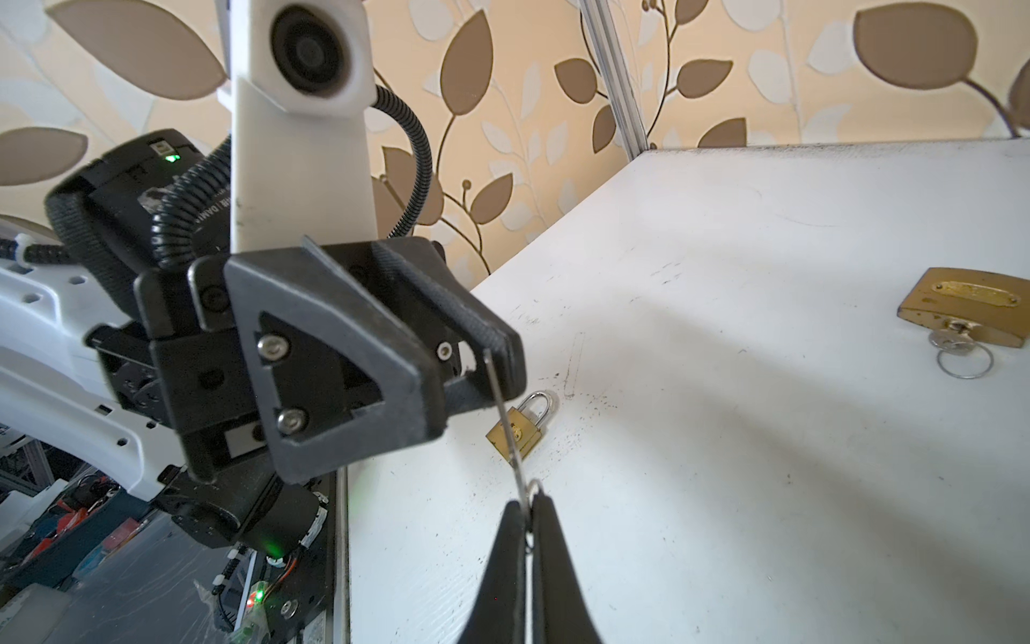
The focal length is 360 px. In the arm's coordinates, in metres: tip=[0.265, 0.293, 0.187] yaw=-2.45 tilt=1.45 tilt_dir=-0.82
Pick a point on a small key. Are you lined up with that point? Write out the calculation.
Small key: pixel (497, 390)
Going straight down, the gripper lands at: (523, 518)
Gap right in the image ~ 0.007 m (measured parallel to the ground, though from here the point appears left of the landing spot)
Gap up in the image ~ 0.013 m
Image right, in the arm's axes = (cos(yaw), sin(yaw)) = (cos(-2.45), sin(-2.45)) = (-0.770, -0.638)
Image up, in the arm's axes = (-sin(yaw), cos(yaw)) = (0.638, -0.770)
Move = gap right * image right + gap up * image up = 0.007 * (-0.770, -0.638) + 0.013 * (0.638, -0.770) = (0.003, -0.014) m
New position = tip + move = (0.265, 0.293) + (0.003, -0.014) = (0.268, 0.279) m
Distance to move = sqrt(0.003**2 + (-0.014)**2) = 0.014 m
Lined up (within 0.02 m)? 0.014 < 0.02, so yes
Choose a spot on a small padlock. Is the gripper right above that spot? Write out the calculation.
Small padlock: pixel (529, 433)
Going straight down, the gripper lands at: (523, 518)
Gap right in the image ~ -0.076 m
Gap up in the image ~ 0.170 m
Image right, in the arm's axes = (cos(yaw), sin(yaw)) = (cos(-2.45), sin(-2.45)) = (-0.770, -0.638)
Image up, in the arm's axes = (-sin(yaw), cos(yaw)) = (0.638, -0.770)
Move = gap right * image right + gap up * image up = -0.076 * (-0.770, -0.638) + 0.170 * (0.638, -0.770) = (0.167, -0.082) m
New position = tip + move = (0.265, 0.293) + (0.167, -0.082) = (0.432, 0.211) m
Distance to move = sqrt(0.167**2 + (-0.082)**2) = 0.186 m
Lined up (within 0.02 m)? 0.186 >= 0.02, so no
